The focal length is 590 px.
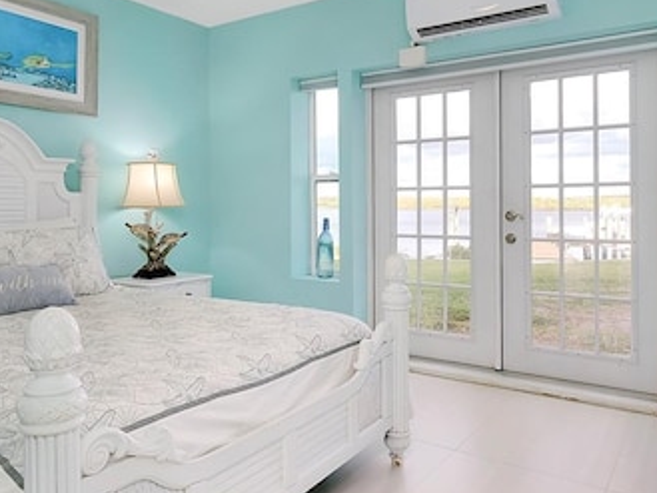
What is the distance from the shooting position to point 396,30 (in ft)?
11.9

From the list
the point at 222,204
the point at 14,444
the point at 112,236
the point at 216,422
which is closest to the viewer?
the point at 14,444

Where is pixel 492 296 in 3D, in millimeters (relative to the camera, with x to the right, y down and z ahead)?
(1009, 298, 3685)

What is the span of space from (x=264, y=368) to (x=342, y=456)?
551 mm

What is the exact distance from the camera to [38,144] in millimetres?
3379

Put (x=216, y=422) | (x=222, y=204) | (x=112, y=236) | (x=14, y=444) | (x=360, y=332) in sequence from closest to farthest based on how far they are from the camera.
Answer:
1. (x=14, y=444)
2. (x=216, y=422)
3. (x=360, y=332)
4. (x=112, y=236)
5. (x=222, y=204)

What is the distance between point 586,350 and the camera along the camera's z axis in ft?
11.3

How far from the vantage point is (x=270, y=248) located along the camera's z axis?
14.1ft

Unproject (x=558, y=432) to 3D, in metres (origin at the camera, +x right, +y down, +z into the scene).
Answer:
(1.09, 0.88, 2.90)

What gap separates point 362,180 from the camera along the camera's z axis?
13.1 feet

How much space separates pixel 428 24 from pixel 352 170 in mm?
1056

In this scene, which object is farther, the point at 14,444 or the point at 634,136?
the point at 634,136

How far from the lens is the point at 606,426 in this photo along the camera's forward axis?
9.76ft

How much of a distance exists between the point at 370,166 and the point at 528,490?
233cm

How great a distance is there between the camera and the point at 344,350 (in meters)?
2.31

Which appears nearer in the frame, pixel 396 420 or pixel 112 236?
pixel 396 420

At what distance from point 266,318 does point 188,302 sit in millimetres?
571

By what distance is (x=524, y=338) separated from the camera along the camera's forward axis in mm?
3612

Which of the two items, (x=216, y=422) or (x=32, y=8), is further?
(x=32, y=8)

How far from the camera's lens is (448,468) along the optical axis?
2526 millimetres

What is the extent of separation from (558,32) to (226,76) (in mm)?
2403

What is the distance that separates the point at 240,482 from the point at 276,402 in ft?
0.84

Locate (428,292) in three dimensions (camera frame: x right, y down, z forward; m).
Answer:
(0.66, 0.30, 3.97)
